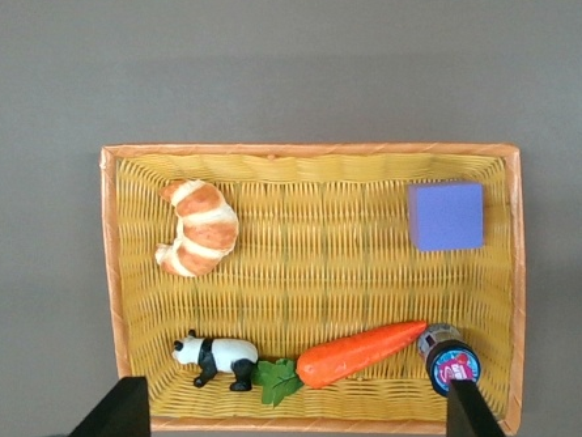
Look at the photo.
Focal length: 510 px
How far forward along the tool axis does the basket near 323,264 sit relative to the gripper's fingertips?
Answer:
The basket near 323,264 is 37.7 centimetres ahead.
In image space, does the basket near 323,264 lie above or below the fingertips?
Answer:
In the picture, the basket near 323,264 is above the fingertips.
